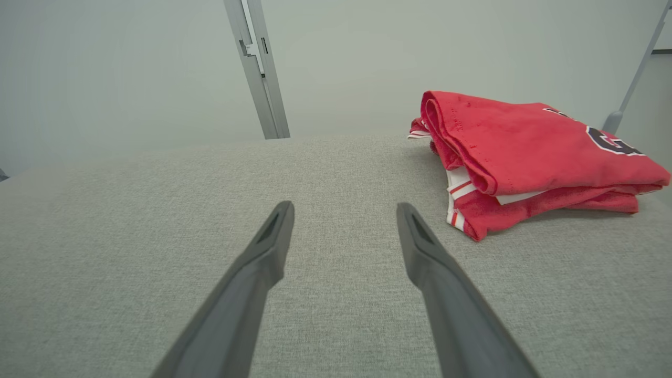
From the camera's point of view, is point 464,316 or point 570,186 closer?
point 464,316

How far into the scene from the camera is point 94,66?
2.110 feet

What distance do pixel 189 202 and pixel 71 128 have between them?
79.1 centimetres

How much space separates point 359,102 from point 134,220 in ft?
1.890

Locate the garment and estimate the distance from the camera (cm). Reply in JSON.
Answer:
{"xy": [520, 157], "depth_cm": 22.1}

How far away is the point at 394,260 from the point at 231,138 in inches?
27.15

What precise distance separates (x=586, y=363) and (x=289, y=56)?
70.6cm

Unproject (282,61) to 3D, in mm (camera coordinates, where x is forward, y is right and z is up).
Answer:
(647, -136, 316)

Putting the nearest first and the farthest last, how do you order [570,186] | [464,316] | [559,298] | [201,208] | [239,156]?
1. [464,316]
2. [559,298]
3. [570,186]
4. [201,208]
5. [239,156]

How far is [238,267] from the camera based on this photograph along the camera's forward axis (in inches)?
2.95

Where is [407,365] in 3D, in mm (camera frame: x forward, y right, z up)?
(154, 43, -107)

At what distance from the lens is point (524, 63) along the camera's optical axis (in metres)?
0.641

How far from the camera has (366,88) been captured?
68.2 centimetres

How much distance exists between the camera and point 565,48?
0.617 meters

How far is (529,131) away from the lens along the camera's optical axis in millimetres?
244

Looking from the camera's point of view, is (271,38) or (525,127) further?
(271,38)

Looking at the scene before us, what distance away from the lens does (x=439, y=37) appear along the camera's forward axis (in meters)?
0.610

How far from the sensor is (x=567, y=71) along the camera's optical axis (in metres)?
0.647
